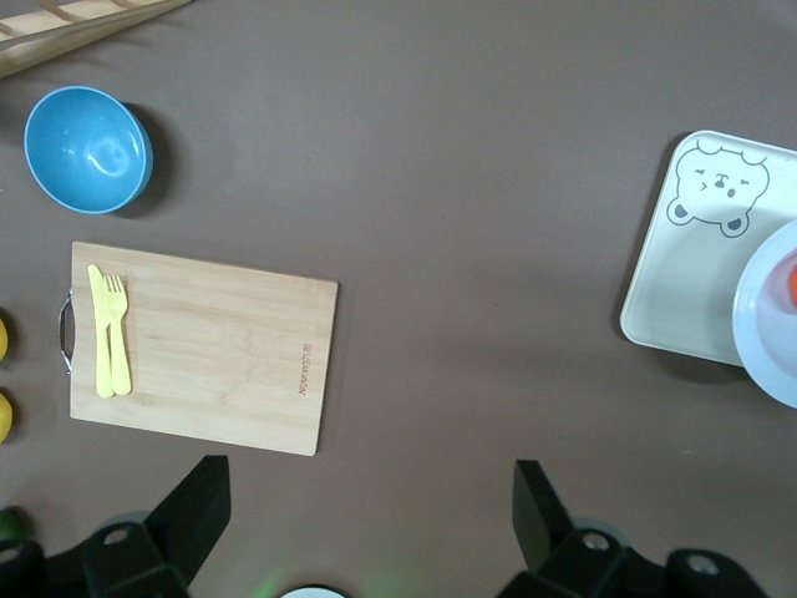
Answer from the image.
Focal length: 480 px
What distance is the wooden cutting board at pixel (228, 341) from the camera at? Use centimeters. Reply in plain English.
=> The wooden cutting board at pixel (228, 341) has a depth from the camera of 61.4 centimeters.
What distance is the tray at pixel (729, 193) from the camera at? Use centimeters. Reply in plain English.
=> The tray at pixel (729, 193) has a depth from the camera of 58.1 centimeters.
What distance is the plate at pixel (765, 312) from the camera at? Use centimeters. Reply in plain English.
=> The plate at pixel (765, 312) has a depth from the camera of 58.6 centimeters.
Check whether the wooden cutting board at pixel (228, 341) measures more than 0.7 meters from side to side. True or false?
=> False
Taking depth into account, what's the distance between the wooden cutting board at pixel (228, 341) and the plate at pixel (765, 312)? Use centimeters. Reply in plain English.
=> The actual distance between the wooden cutting board at pixel (228, 341) and the plate at pixel (765, 312) is close to 66.8 centimeters.
